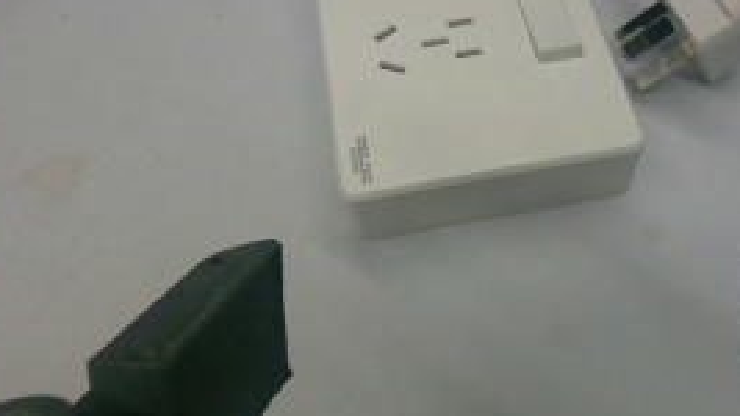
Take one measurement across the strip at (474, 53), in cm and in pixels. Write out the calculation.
True size ≈ 8.3 cm
Opposite edges: (328, 71), (603, 38)
Apparent size = √((603 − 328)² + (71 − 38)²) = 277 px
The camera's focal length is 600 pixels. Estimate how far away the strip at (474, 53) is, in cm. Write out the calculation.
Depth = focal length × true size ÷ apparent size = 600 × 8.3 ÷ 277 = 18.0 cm
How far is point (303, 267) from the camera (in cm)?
17.9
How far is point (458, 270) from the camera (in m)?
0.18
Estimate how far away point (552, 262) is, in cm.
17.8
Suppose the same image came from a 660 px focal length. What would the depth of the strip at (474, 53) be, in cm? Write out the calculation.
Depth = focal length × true size ÷ apparent size = 660 × 8.3 ÷ 277 = 19.8 cm
